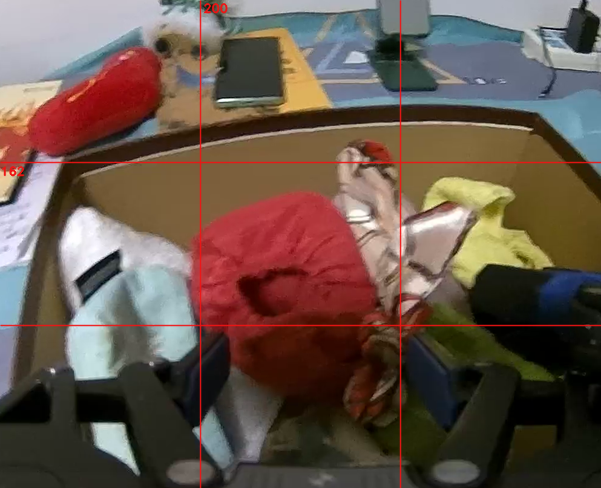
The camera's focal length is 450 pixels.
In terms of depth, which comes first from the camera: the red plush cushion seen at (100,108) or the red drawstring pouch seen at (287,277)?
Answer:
The red drawstring pouch
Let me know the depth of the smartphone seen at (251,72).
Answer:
47.1 cm
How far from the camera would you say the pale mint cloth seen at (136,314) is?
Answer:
18.9 cm
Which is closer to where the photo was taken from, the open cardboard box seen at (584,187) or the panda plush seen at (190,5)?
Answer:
The open cardboard box
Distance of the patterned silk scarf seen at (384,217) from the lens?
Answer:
21.1 cm
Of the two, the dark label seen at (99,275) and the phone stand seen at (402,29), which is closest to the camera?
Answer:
The dark label
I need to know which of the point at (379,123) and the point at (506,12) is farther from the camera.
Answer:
The point at (506,12)
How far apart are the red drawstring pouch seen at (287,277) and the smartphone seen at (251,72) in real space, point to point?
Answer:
34.1 cm
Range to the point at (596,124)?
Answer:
45.1 cm
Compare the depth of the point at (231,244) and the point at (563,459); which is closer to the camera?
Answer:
The point at (563,459)
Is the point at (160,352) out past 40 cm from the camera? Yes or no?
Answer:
No
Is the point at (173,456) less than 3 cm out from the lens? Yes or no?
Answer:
No
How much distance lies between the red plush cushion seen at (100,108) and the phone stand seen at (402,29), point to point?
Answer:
35.1 cm
